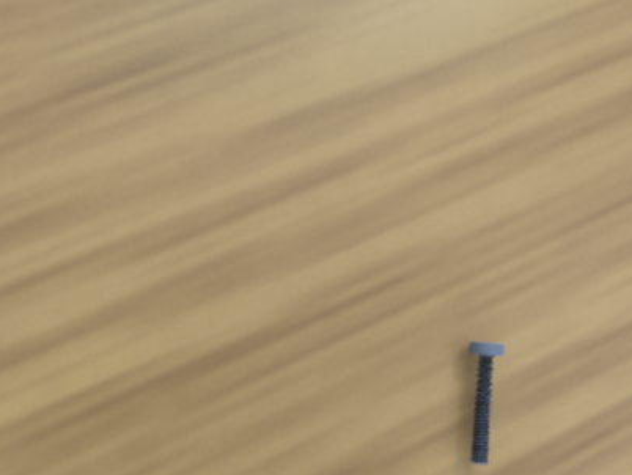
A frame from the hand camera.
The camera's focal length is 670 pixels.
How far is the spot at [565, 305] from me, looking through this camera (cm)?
I'd say 12.4 centimetres.
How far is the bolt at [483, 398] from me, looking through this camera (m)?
Roughly 0.114 metres from the viewpoint.
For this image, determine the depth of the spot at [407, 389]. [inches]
Roughly 4.5 inches.
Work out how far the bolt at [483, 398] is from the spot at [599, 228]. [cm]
The distance is about 4.0 centimetres.
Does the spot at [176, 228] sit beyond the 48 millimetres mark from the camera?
yes
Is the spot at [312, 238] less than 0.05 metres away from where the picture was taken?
no
